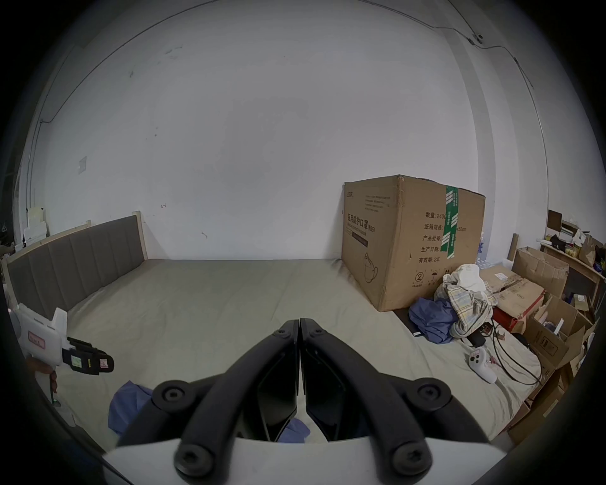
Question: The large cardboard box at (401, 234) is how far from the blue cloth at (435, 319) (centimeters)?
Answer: Straight line: 31.3 cm.

